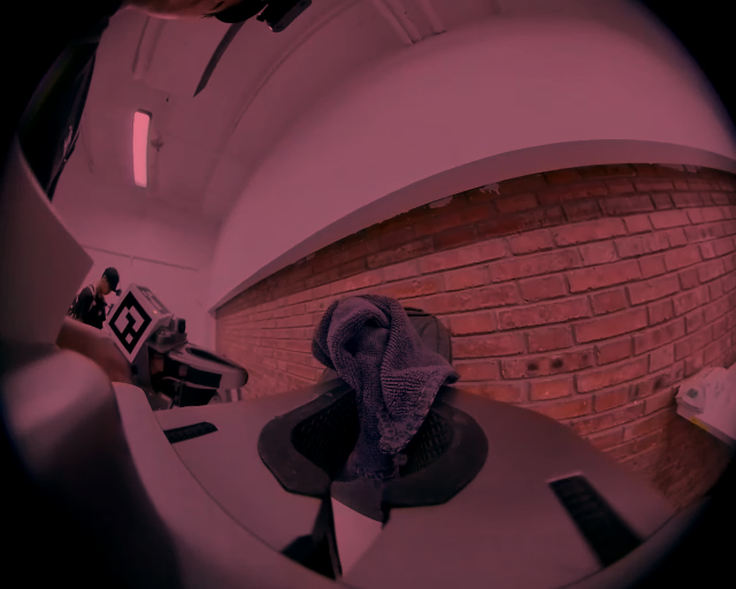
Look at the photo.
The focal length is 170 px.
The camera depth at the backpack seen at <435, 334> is 14 inches.
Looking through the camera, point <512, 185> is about 14 inches away.
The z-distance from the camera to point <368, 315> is 4 inches.
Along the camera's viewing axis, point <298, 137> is 30 inches out.
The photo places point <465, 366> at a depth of 15 inches.
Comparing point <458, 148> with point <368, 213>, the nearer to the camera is point <458, 148>.
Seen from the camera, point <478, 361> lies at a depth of 15 inches.
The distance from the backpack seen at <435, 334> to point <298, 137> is 48 inches.
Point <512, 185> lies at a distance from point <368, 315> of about 22 inches.
